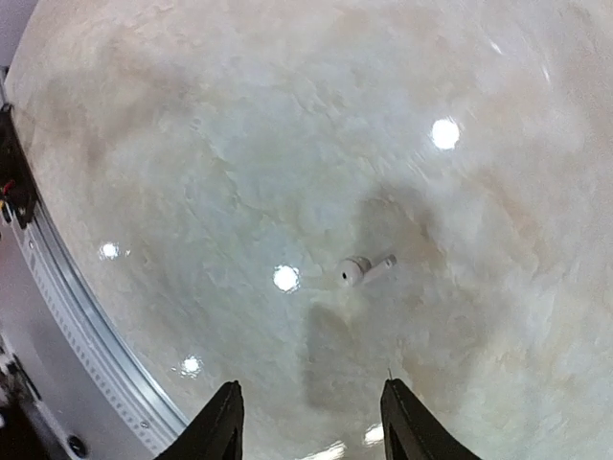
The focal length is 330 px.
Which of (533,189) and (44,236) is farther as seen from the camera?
(44,236)

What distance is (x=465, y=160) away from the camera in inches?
6.33

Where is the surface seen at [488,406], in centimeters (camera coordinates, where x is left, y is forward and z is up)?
(-12.1, 17.4, -11.9)

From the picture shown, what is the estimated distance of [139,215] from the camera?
246 mm

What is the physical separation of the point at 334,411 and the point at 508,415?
125 mm

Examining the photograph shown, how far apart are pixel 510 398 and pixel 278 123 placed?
235mm

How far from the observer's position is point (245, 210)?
0.690 ft

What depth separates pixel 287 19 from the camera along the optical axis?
18.0cm

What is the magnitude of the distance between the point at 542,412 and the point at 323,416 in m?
0.16

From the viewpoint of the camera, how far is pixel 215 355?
9.46 inches

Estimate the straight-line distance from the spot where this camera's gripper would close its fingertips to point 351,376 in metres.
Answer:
0.12

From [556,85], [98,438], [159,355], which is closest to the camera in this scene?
[556,85]

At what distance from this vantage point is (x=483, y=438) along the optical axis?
17.7 centimetres

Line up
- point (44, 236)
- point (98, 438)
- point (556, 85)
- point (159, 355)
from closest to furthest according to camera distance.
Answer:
point (556, 85), point (159, 355), point (44, 236), point (98, 438)

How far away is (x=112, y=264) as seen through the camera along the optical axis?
269 mm

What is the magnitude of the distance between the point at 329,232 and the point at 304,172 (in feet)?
0.13

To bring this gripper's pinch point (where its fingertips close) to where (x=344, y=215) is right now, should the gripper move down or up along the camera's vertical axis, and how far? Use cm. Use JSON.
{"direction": "up", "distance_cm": 6.1}

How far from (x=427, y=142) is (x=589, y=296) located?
139 mm

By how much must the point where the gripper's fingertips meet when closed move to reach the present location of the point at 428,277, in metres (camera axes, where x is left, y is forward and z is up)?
(-0.068, 0.084, 0.025)

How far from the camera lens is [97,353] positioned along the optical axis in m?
0.31

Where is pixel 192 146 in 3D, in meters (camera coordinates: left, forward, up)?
(0.082, 0.218, 0.059)

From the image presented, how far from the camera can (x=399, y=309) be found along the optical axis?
0.609 feet

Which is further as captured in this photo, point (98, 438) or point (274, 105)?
point (98, 438)

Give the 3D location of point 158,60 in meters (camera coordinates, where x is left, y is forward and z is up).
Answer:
(0.119, 0.219, 0.134)

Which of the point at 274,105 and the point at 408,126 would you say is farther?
the point at 274,105

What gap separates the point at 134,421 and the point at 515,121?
1.527 ft

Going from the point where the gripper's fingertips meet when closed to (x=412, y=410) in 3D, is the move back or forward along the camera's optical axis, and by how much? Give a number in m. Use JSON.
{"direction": "back", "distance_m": 0.022}
